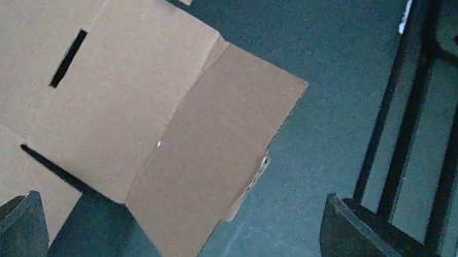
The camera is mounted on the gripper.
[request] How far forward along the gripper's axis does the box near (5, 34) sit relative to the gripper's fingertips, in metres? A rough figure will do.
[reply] Something like 0.11m.
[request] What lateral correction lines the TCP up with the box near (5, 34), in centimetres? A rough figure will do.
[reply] I'd say 9cm to the left.
